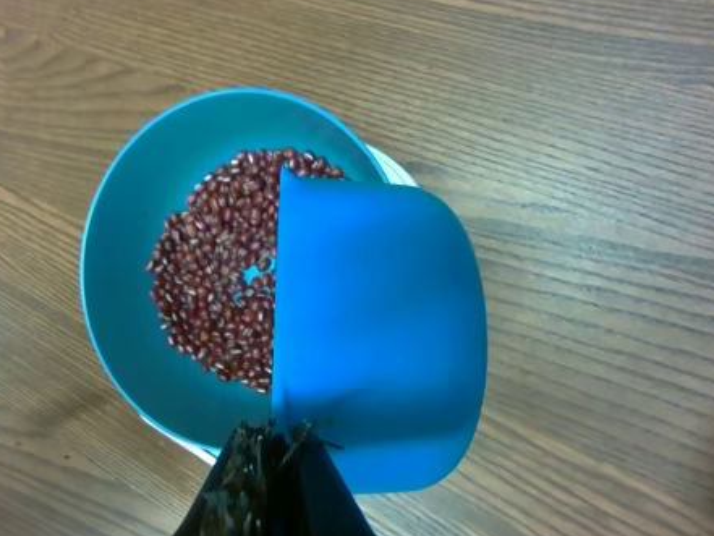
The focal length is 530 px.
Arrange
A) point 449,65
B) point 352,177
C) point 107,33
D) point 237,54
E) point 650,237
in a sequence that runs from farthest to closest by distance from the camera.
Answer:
point 107,33 → point 237,54 → point 449,65 → point 650,237 → point 352,177

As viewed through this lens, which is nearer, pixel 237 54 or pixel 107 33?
pixel 237 54

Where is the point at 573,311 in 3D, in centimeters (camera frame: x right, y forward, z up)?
(11.5, 30.0, -2.3)

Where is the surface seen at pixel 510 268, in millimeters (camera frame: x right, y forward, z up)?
(85, 308, 0)

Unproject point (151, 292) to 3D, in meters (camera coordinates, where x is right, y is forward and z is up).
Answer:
(-0.117, 0.287, -0.014)

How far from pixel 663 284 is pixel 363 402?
0.798ft

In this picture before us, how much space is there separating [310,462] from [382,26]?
0.308 metres

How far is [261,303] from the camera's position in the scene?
0.288 m

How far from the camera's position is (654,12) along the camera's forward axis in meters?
0.295

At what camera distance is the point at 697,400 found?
0.942 feet

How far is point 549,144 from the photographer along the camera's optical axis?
304 mm

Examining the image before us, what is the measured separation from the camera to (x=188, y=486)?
13.73 inches

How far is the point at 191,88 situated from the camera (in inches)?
13.97

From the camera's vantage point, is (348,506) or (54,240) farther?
(54,240)

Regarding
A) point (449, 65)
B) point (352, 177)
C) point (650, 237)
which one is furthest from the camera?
point (449, 65)

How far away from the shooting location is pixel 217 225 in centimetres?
29.1

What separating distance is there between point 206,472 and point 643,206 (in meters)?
0.307

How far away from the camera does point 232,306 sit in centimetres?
29.2

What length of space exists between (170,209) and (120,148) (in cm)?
11.8

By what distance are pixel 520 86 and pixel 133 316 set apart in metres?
0.251

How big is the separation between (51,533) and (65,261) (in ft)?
0.685

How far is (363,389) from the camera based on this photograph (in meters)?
0.105

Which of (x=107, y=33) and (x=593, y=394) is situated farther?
(x=107, y=33)
